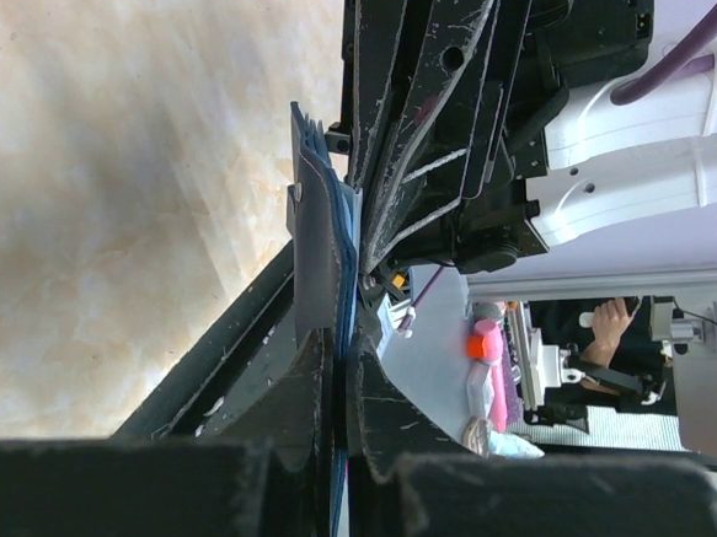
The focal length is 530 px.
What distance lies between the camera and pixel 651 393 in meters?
1.294

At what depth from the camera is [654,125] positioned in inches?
12.78

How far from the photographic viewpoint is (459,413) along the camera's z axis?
2.540 feet

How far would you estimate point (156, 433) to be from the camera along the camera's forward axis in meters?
0.243

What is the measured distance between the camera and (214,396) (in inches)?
11.06

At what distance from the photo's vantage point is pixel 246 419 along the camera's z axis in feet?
0.277

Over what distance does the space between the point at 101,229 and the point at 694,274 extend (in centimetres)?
81.1

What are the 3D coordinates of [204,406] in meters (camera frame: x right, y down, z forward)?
(-0.081, 0.072, 0.273)

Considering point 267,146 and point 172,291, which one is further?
point 267,146

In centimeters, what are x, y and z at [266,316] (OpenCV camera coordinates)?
(-5.8, 3.0, 33.3)

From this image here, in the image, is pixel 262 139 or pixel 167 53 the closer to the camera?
pixel 167 53

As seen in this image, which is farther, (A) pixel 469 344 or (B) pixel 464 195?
(A) pixel 469 344

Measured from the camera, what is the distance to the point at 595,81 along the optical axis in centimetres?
30.3

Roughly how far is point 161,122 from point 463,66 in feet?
0.487

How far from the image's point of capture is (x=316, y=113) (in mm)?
415

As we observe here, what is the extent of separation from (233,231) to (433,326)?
417 mm

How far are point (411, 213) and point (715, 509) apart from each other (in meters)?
0.189

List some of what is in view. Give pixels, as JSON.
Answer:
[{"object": "blue wallet", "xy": [322, 229]}]
